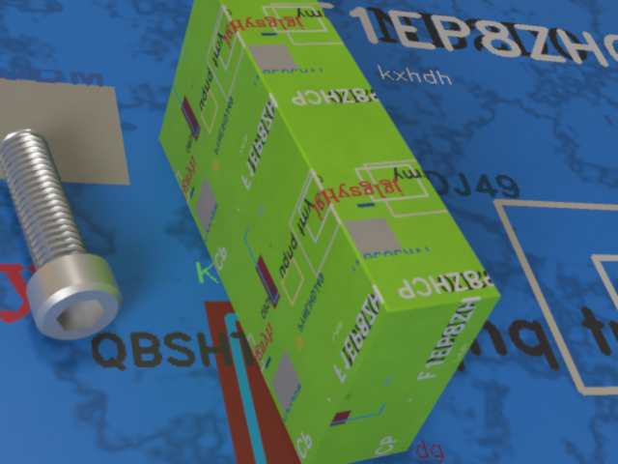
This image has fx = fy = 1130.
pixel (46,147) depth (from camera) = 0.442 m
the bolt near (56,245) depth (from camera) = 0.406 m
pixel (297,117) depth (from camera) = 0.387 m
pixel (403,301) depth (from camera) = 0.340 m
pixel (234,225) depth (from camera) = 0.430 m
pixel (209,264) depth (from camera) = 0.452 m
measured depth of pixel (258,179) = 0.407 m
pixel (361,233) depth = 0.355 m
